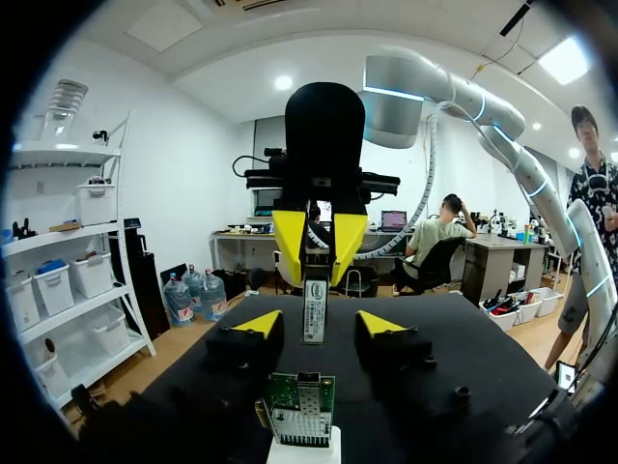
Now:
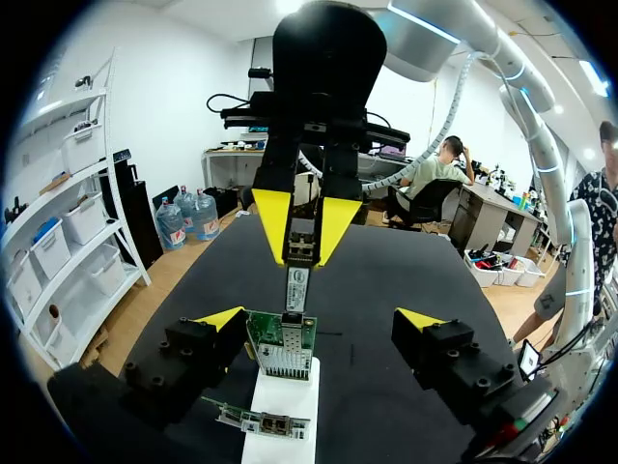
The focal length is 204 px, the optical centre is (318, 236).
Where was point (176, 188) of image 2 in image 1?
[184, 266]
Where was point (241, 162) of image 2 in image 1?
[248, 247]
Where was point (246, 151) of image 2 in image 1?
[253, 234]
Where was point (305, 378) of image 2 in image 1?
[325, 445]
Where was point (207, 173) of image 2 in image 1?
[214, 255]
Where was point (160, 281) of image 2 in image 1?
[166, 353]
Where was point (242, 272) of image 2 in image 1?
hidden
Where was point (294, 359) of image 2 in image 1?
[313, 423]
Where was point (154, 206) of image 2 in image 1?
[162, 280]
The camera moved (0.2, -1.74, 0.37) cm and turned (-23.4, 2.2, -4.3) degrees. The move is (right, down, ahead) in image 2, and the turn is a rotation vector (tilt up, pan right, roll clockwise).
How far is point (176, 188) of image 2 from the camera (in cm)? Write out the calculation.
Same point in image 1: (184, 266)
Lens distortion: too large to triangulate
Estimated depth ≈ 190.7 cm
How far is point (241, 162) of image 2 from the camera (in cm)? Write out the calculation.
Same point in image 1: (248, 247)
Lens distortion: too large to triangulate
Estimated depth ≈ 303.6 cm
